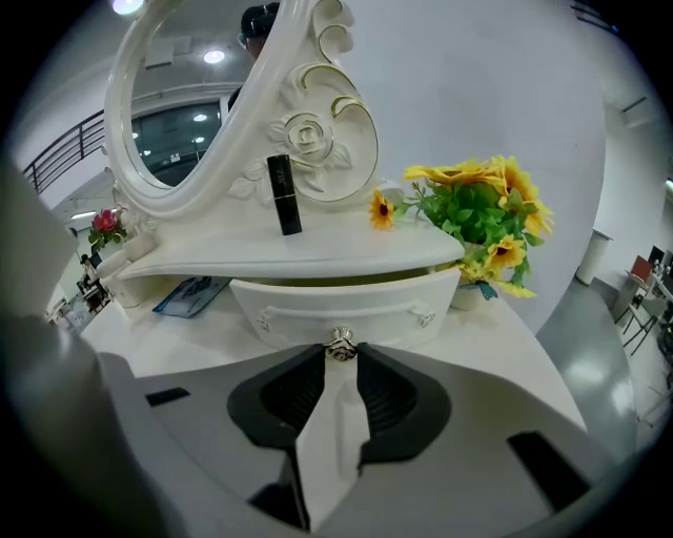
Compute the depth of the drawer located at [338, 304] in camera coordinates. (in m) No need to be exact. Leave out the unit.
0.10
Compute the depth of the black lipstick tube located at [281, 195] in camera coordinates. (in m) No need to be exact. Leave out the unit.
0.13
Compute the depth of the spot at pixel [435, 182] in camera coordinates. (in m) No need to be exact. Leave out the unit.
0.12
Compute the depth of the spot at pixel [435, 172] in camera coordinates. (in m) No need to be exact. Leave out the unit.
0.11
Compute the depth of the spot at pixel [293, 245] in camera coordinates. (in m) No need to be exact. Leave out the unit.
0.12
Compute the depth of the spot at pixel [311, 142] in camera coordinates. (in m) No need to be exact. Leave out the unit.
0.15
